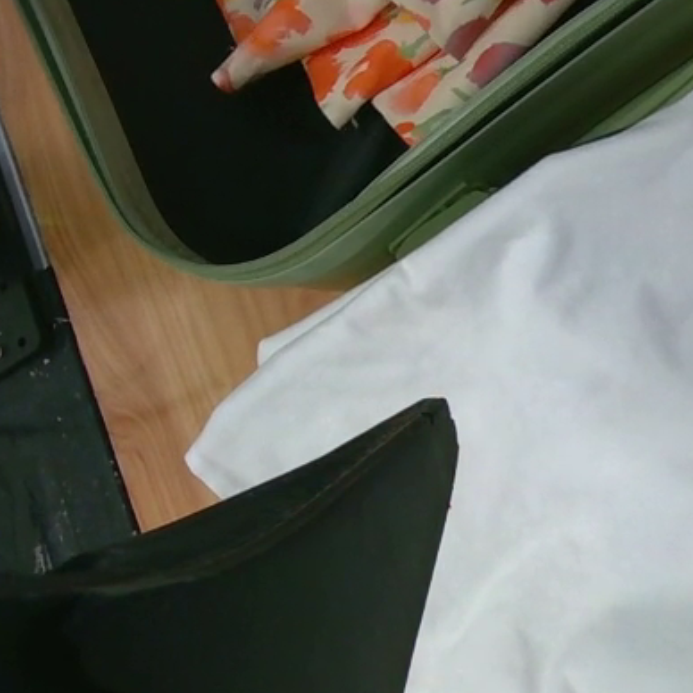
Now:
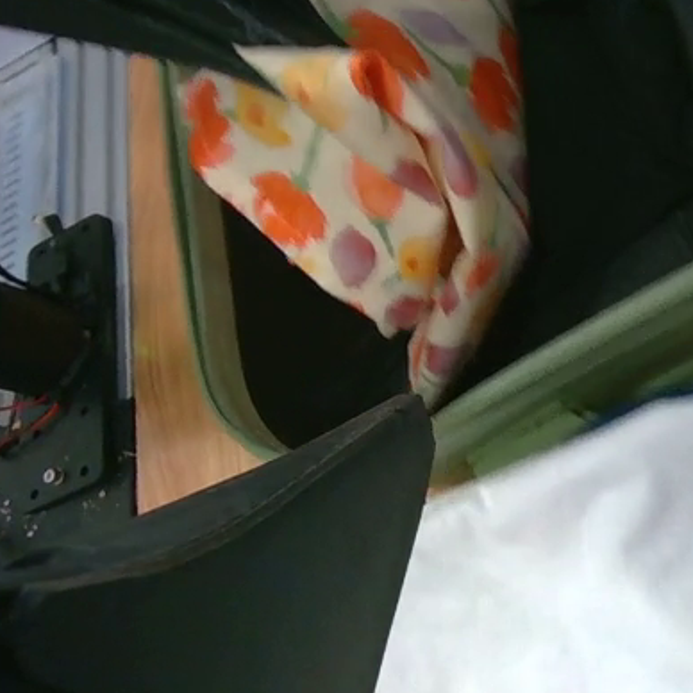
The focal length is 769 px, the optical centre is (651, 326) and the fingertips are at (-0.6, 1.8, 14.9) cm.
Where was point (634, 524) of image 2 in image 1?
[542, 264]
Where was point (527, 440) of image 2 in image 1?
[439, 218]
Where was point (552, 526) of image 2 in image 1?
[471, 281]
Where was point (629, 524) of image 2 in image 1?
[538, 265]
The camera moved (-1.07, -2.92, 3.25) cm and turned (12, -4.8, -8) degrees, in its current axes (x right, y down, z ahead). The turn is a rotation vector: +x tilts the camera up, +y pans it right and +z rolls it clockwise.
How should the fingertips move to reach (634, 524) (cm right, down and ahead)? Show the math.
In image 1: (542, 264)
Lens distortion: small
Corrected for the turn = (542, 264) rotated by (-12, 4.8, 8) degrees = (605, 415)
Disparity in y = 415 − 524 = -109 px
Pixels from centre = 415 − 326 = 89 px
Depth = (focal length × move down − pixels from centre × move ahead) / disparity = (769 × (-2.92) − 89 × 3.25) / (-109) = (-2245.48 − 289.25) / (-109) = -2534.73 / (-109) = 23.3 cm
Right of the camera = (x − centre x) × depth / focal length = (634 − 651) × 23.3 / 769 = -0.5 cm
Down from the camera = (y − centre y) × depth / focal length = (524 − 326) × 23.3 / 769 = 6.0 cm
Offset = (right, down, depth) − fingertips = (-0.5, 6.0, 23.3) − (-0.6, 1.8, 14.9) = (0.1, 4.2, 8.4) cm
Between the fingers? no
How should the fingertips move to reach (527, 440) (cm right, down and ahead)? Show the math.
In image 1: (439, 218)
Lens distortion: small
Corrected for the turn = (439, 218) rotated by (-12, 4.8, 8) degrees = (514, 357)
Disparity in y = 357 − 440 = -83 px
Pixels from centre = 357 − 326 = 31 px
Depth = (focal length × move down − pixels from centre × move ahead) / disparity = (769 × (-2.92) − 31 × 3.25) / (-83) = (-2245.48 − 100.75) / (-83) = -2346.23 / (-83) = 28.3 cm
Right of the camera = (x − centre x) × depth / focal length = (527 − 651) × 28.3 / 769 = -4.6 cm
Down from the camera = (y − centre y) × depth / focal length = (440 − 326) × 28.3 / 769 = 4.2 cm
Offset = (right, down, depth) − fingertips = (-4.6, 4.2, 28.3) − (-0.6, 1.8, 14.9) = (-4.0, 2.4, 13.4) cm
Between the fingers? no
